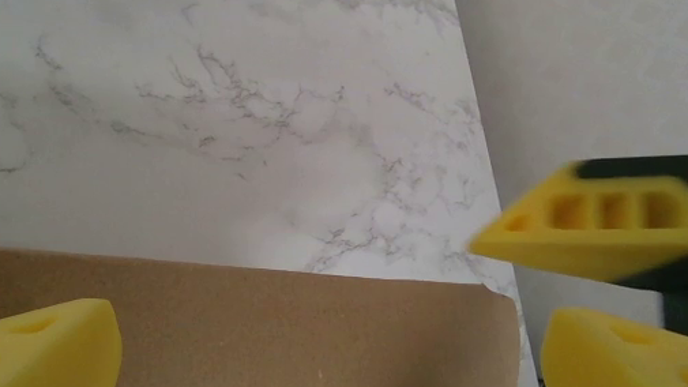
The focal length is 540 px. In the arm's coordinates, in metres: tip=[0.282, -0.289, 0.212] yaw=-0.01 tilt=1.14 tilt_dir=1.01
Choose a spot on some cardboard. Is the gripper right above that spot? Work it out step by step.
Cardboard: at (269, 382)
Where the gripper would land: (198, 337)
Offset right in the image: about 0.021 m
Offset up in the image: about -0.010 m
Image right, in the arm's axes = (cos(yaw), sin(yaw)) = (cos(-0.01), sin(-0.01)) = (1.000, -0.010)
Image up, in the arm's axes = (-sin(yaw), cos(yaw)) = (0.010, 1.000)
Move = offset right * image right + offset up * image up = 0.021 * (1.000, -0.010) + (-0.010) * (0.010, 1.000) = (0.021, -0.010) m
New position = tip + move = (0.282, -0.289) + (0.021, -0.010) = (0.303, -0.299) m
Distance to move = sqrt(0.021^2 + (-0.010)^2) = 0.023 m
Lined up (within 0.02 m)? 0.023 >= 0.02, so no
